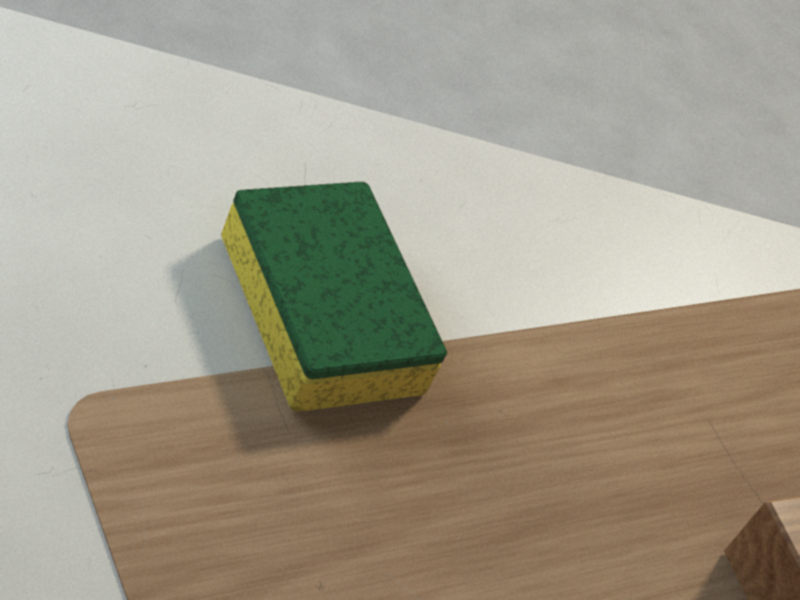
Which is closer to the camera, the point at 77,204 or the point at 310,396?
the point at 310,396

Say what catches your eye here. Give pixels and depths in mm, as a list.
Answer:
- sponge (331, 295): 639 mm

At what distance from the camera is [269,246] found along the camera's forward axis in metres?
0.65

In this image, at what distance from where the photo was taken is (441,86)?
1.87m

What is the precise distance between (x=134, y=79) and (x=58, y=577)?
0.788 ft

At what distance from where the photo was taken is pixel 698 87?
201.8 cm

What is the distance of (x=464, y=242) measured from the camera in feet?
2.36

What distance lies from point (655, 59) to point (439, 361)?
4.745ft

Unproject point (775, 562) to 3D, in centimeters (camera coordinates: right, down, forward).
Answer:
(13.5, 9.4, 62.6)

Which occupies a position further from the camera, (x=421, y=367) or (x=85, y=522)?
(x=421, y=367)

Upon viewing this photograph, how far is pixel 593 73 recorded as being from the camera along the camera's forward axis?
6.471ft

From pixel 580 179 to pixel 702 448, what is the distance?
0.14 meters

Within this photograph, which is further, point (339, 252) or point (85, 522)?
point (339, 252)

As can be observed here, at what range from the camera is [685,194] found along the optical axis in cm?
188.6

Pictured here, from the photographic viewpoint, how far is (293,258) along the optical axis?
2.117 feet

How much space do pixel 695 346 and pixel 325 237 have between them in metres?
0.17

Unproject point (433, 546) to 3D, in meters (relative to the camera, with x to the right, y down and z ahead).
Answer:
(0.012, 0.087, 0.615)

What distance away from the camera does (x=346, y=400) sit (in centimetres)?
63.8
